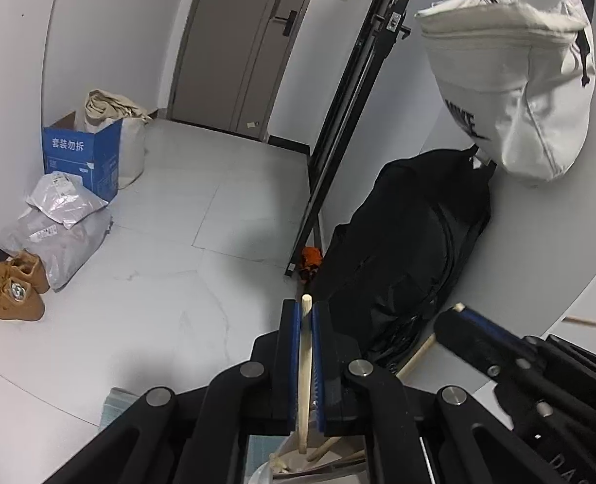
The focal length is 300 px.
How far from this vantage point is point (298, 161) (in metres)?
2.214

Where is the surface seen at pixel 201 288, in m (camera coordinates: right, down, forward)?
(-0.336, 0.164, 1.004)

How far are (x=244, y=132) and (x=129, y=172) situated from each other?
4.042 feet

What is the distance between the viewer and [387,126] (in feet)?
2.987

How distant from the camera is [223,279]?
107.1cm

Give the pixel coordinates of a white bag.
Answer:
(513,77)

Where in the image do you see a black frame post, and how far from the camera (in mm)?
(353, 111), 789 mm

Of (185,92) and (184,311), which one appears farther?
(185,92)

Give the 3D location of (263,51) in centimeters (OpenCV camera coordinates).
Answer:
(-26.4, -141.4, 189.9)

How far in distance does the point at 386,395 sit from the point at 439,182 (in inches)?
15.62

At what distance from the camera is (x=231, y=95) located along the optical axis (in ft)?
6.934

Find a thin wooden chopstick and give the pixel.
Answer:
(304, 373)

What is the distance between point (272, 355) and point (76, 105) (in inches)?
59.04

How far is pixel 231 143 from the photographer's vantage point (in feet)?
6.943

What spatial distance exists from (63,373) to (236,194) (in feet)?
3.952

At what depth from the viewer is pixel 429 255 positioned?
1.222 feet

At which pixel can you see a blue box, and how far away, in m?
(80,154), 0.882 m

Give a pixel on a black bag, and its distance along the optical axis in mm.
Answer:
(411, 247), 396 mm

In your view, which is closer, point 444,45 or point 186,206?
point 444,45

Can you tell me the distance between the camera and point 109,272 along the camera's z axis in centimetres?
90.0

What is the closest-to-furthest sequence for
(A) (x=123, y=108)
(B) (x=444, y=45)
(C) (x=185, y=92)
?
1. (B) (x=444, y=45)
2. (A) (x=123, y=108)
3. (C) (x=185, y=92)

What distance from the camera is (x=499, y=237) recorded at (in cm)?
37.7
